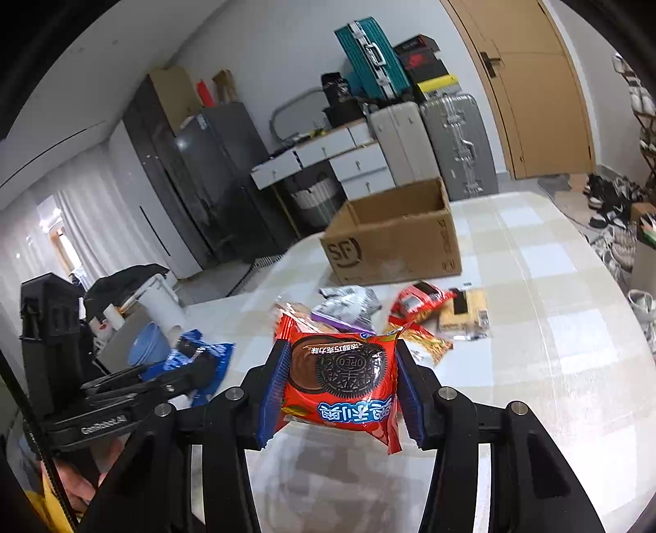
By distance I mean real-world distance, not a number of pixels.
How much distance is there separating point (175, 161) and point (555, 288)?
301.4cm

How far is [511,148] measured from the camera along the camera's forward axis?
1.500 metres

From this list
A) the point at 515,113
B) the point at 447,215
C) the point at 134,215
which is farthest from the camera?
the point at 134,215

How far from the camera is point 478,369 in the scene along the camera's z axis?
0.234 meters

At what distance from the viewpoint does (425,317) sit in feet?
1.061

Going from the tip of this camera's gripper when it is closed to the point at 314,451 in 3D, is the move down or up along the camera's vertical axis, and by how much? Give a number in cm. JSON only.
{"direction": "down", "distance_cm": 15.5}

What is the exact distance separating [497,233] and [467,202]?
182 mm

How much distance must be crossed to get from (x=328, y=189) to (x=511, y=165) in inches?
62.85

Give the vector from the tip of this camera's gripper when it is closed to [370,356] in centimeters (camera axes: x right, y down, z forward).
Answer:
(1.2, -0.6, -2.4)

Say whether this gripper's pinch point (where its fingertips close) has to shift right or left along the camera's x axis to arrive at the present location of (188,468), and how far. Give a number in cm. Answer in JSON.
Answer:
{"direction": "left", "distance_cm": 4.7}

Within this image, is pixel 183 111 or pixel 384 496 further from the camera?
pixel 183 111

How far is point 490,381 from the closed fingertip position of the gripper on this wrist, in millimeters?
191

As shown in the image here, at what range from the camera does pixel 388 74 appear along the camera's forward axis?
1.174m

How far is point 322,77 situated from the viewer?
1.337m

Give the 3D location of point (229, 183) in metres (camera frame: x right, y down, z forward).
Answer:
(-0.991, -0.911, 1.984)

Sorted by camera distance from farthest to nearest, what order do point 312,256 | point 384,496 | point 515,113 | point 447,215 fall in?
point 515,113
point 312,256
point 447,215
point 384,496

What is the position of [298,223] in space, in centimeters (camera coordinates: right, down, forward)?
(-36.8, -55.8, 221.0)

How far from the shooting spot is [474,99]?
1039mm

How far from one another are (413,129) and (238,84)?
1850 mm

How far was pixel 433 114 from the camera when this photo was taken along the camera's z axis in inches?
47.09

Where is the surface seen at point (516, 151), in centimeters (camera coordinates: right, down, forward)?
(147.8, -111.9, 149.1)

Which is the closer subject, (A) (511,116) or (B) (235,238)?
(A) (511,116)

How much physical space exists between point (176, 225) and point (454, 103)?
3.193 m

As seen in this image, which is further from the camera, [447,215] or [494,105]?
[494,105]

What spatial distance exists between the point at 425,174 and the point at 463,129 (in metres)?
0.414

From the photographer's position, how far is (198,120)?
159.9 centimetres

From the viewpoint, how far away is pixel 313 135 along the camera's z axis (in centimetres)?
163.0
